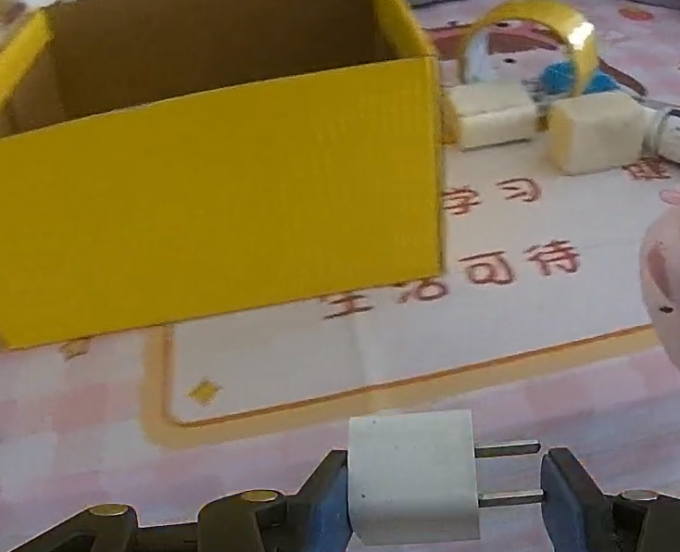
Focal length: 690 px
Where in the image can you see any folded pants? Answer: Can't see any folded pants
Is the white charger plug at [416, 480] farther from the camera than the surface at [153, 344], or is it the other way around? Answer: The surface at [153, 344]
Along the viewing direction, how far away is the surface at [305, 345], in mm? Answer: 314 mm
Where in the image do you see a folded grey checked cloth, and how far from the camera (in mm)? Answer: Folded grey checked cloth not found
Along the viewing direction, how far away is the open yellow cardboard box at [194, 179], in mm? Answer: 284 mm
